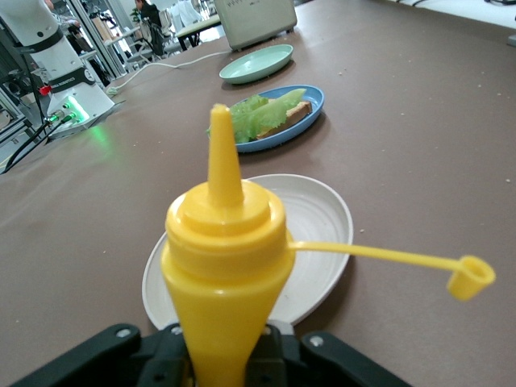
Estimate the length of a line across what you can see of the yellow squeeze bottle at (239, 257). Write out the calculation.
Actual size ≈ 4.0 cm
Opposite edges: (166, 227), (287, 277)
Size in pixels = √((287 - 166)² + (277 - 227)²) = 131 px
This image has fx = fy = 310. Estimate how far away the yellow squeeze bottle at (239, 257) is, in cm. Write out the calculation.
Distance = focal length × actual size / size in pixels = 310 × 4.0 / 131 = 9.5 cm
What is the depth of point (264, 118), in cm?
44.9
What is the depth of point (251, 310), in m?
0.093
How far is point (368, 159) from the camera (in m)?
0.362
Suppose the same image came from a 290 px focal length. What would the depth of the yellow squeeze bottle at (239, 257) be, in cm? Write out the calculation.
Distance = focal length × actual size / size in pixels = 290 × 4.0 / 131 = 8.9 cm
